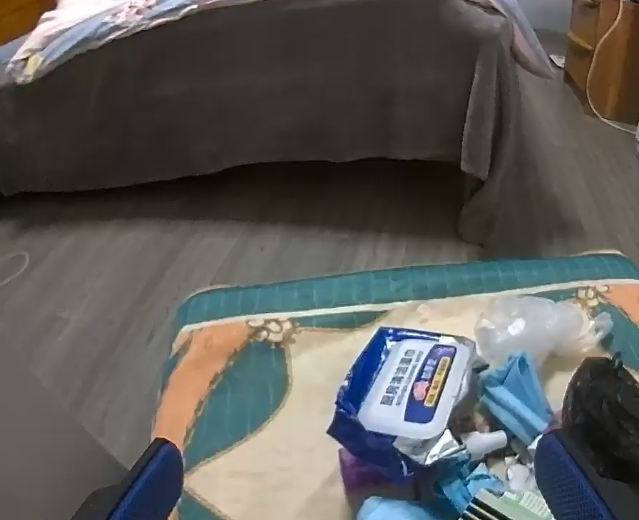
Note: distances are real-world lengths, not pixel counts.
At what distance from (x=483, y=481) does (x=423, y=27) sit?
2.364 feet

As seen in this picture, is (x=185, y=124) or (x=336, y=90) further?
(x=185, y=124)

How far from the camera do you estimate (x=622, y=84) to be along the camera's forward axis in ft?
4.150

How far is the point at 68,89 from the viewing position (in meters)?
0.963

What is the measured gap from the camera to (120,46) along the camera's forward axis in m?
0.873

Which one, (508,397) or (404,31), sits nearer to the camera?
(508,397)

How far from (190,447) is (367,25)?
727 millimetres

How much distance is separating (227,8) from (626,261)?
2.713 ft

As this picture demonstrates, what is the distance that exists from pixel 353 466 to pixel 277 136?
0.748 metres

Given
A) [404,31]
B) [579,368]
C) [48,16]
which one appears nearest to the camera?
[579,368]

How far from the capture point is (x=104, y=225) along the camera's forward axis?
1083 mm

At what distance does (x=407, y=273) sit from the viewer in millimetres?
440

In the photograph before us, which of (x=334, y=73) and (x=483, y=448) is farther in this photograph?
(x=334, y=73)

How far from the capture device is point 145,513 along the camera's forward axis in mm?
82

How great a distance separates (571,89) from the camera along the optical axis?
1621 mm

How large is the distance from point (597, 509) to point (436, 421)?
0.205 metres

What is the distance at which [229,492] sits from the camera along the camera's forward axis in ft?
0.965

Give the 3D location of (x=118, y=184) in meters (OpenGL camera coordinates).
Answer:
(-0.554, 0.218, -1.112)

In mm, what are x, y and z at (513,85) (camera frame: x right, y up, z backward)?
(343, 330, -705)

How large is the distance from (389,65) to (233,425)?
2.179 feet

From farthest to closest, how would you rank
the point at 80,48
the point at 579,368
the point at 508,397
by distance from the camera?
the point at 80,48 > the point at 508,397 > the point at 579,368

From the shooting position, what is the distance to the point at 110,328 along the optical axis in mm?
790

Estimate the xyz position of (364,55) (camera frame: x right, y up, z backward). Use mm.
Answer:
(74, 381, -751)
